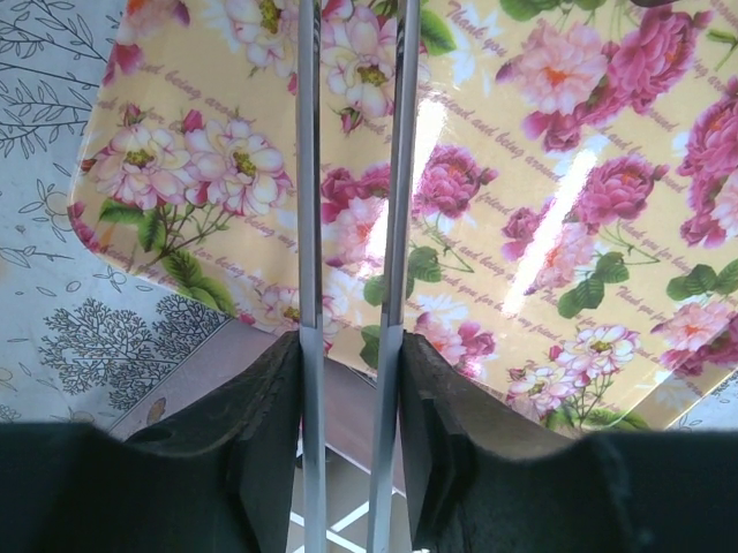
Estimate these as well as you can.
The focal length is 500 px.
Give me the depth of the spot at (x=110, y=383). Report lengths in inches.
9.3 inches.
Let me know the depth of the spot at (x=374, y=103). Report lengths in inches.
7.0 inches.
Checking: how far is the spot at (x=511, y=436) from my camera right now in inches?
2.8 inches.
How far away from the viewer does the spot at (x=332, y=119) sit in inches?
7.0 inches.
